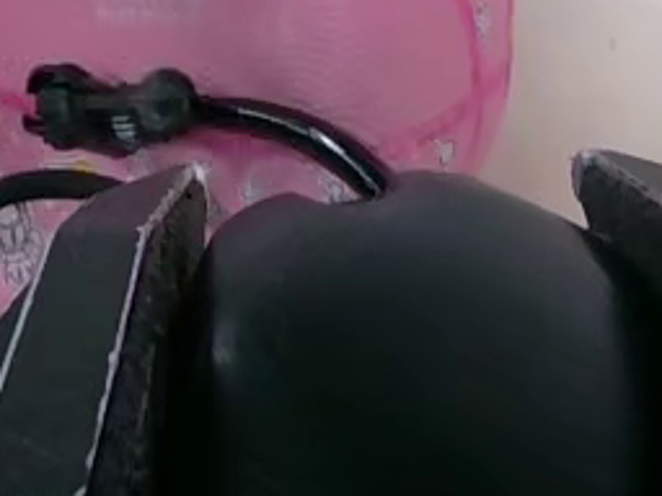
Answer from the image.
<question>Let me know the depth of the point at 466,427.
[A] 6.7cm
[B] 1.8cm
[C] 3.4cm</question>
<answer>A</answer>
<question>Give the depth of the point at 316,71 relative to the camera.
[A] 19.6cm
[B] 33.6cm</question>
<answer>A</answer>
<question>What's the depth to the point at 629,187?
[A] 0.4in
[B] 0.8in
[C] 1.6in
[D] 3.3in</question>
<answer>D</answer>
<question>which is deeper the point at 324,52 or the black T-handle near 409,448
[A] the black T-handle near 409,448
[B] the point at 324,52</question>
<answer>B</answer>
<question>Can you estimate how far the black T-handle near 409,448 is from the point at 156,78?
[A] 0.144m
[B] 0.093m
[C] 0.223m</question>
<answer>A</answer>
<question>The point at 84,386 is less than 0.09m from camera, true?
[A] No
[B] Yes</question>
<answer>B</answer>
